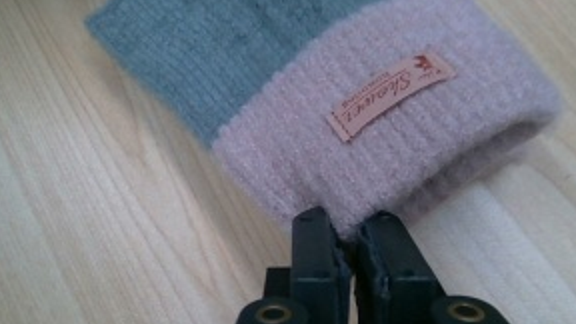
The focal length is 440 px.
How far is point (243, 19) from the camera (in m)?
0.140
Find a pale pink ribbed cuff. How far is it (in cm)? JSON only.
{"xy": [451, 129], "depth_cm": 10.6}
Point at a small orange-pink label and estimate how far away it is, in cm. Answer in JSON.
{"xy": [419, 71], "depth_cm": 11.0}
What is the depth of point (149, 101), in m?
0.150
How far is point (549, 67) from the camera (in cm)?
15.2
